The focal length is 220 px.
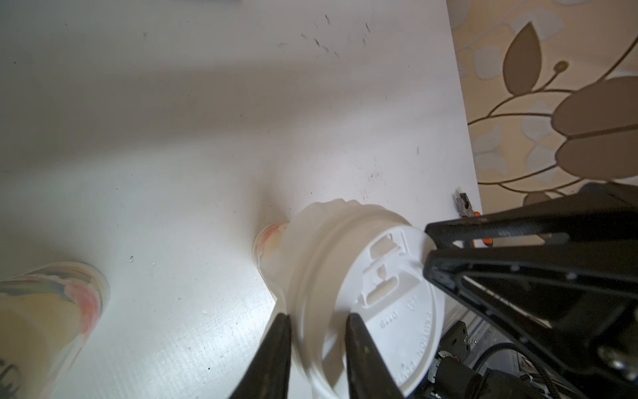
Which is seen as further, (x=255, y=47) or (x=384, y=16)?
(x=384, y=16)

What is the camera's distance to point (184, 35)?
217 mm

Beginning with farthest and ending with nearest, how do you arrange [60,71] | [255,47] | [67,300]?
[255,47] → [60,71] → [67,300]

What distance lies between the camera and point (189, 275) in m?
0.219

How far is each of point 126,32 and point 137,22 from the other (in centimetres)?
1.3

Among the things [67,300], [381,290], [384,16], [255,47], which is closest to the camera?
[381,290]

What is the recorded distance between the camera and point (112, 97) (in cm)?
19.1

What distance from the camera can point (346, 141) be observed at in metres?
0.311

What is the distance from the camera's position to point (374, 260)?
0.099 meters

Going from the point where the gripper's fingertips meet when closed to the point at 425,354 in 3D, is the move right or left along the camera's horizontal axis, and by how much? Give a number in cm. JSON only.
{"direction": "right", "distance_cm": 5.8}

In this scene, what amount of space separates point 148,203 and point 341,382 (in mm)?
210

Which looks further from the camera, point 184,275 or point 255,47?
point 255,47

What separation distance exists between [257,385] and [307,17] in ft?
1.131

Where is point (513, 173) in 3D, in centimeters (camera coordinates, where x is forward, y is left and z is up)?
(48.1, -42.2, 5.3)

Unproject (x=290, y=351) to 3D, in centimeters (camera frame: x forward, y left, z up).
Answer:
(8.6, 1.1, -5.5)

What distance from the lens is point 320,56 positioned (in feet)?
0.956

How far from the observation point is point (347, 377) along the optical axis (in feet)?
0.299

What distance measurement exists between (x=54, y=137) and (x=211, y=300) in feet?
0.595

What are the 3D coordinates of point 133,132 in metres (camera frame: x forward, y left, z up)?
(0.198, 0.165, 0.056)

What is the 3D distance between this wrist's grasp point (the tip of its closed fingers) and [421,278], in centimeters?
6.0

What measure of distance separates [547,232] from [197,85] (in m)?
0.289

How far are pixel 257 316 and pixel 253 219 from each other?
0.336 feet

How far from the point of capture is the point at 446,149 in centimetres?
42.3

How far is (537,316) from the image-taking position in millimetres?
109

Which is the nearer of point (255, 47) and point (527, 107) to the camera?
point (255, 47)

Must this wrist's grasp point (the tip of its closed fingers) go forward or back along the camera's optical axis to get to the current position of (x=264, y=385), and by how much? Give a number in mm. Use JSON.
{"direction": "back", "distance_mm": 35}

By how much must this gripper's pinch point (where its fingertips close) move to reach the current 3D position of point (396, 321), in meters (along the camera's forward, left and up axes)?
(0.014, -0.038, -0.006)
